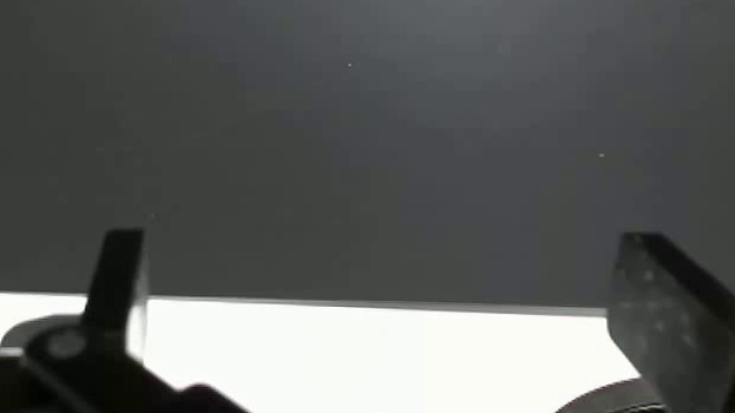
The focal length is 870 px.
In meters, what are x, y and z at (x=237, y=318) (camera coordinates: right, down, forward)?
(-0.100, 0.086, 0.661)

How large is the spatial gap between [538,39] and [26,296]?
1.384 ft

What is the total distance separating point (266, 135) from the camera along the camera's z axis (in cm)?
56.2

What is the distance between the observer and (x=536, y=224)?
23.92 inches

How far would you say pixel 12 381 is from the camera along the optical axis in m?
0.11

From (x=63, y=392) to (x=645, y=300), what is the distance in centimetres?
10.1

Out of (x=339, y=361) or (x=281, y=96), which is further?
(x=339, y=361)

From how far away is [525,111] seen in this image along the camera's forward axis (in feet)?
1.82

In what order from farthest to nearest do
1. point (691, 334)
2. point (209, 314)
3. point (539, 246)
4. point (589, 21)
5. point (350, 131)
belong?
point (209, 314) > point (539, 246) > point (350, 131) > point (589, 21) > point (691, 334)

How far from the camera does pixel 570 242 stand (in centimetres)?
61.7

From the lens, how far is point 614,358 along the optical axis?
69.3 centimetres

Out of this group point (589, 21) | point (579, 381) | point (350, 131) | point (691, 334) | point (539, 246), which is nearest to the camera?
point (691, 334)

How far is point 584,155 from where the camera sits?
57.5 cm

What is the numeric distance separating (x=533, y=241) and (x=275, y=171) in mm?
182

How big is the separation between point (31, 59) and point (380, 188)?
24.4cm

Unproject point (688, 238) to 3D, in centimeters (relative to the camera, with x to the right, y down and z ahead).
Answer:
(20.7, 2.0, 61.5)

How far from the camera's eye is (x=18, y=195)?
0.59m

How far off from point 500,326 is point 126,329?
0.57 metres

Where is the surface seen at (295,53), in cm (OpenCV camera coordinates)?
(-4.4, -9.4, 52.7)

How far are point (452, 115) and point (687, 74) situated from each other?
0.14 metres

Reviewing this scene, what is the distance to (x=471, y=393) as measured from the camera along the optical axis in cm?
71.3

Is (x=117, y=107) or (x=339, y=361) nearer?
(x=117, y=107)

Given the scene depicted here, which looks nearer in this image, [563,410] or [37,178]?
[37,178]
